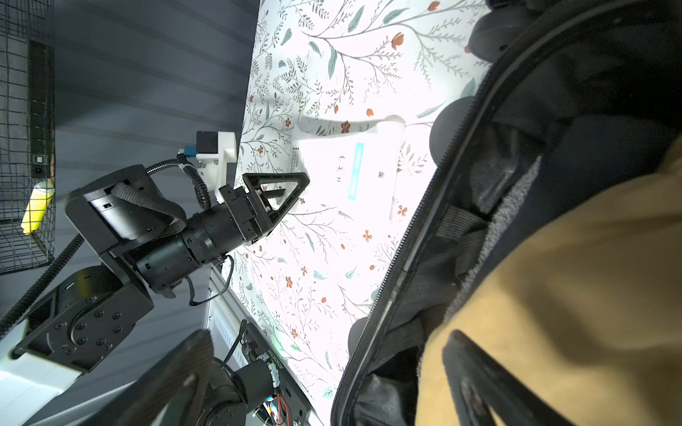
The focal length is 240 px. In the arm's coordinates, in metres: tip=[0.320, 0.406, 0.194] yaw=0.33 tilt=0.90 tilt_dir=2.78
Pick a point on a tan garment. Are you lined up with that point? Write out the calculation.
Tan garment: pixel (574, 314)
Going straight down, the gripper lands at: (431, 286)
Gap right in the picture ≈ 0.072 m
Gap up in the picture ≈ 0.011 m (as if seen from straight overhead; perspective puts the point's pixel below the landing spot)
Picture right, in the arm's axes = (cos(yaw), sin(yaw)) = (cos(0.33), sin(0.33)) = (0.946, 0.324)
Picture up, in the arm's axes = (-sin(yaw), cos(yaw)) = (-0.324, 0.946)
Move = gap right × picture right + gap up × picture up = 0.072 × (0.946, 0.324) + 0.011 × (-0.324, 0.946) = (0.065, 0.034) m
Goal = tip + move = (0.320, 0.406) + (0.065, 0.034) = (0.385, 0.440) m
Distance to move = √(0.065² + 0.034²) = 0.073 m
Lined up (within 0.02 m)? 0.073 ≥ 0.02, so no
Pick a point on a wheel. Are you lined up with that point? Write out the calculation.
Wheel: pixel (503, 24)
Going straight down, the gripper lands at: (431, 286)
Gap right in the picture ≈ 0.048 m
Gap up in the picture ≈ 0.164 m
Picture right, in the arm's axes = (cos(yaw), sin(yaw)) = (cos(0.33), sin(0.33)) = (0.946, 0.324)
Picture up, in the arm's axes = (-sin(yaw), cos(yaw)) = (-0.324, 0.946)
Move = gap right × picture right + gap up × picture up = 0.048 × (0.946, 0.324) + 0.164 × (-0.324, 0.946) = (-0.008, 0.171) m
Goal = tip + move = (0.320, 0.406) + (-0.008, 0.171) = (0.312, 0.577) m
Distance to move = √((-0.008)² + 0.171²) = 0.171 m
Lined up (within 0.02 m)? 0.171 ≥ 0.02, so no
